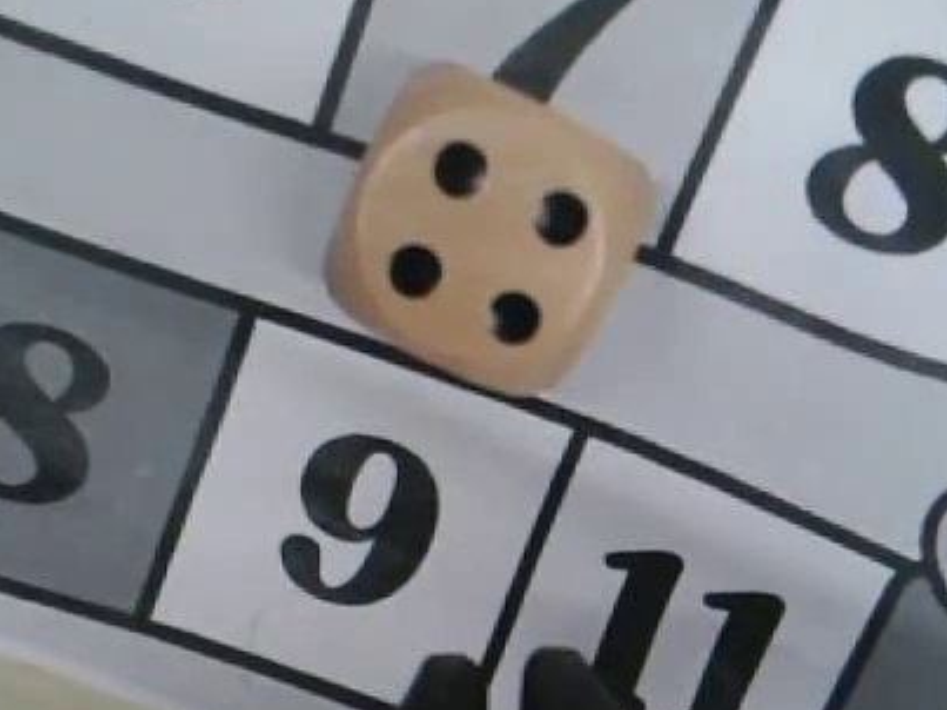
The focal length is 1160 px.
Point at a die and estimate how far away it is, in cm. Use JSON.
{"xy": [492, 226], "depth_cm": 12.0}
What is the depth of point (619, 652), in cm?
15.8
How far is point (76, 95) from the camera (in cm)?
14.5
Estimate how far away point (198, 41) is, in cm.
14.3
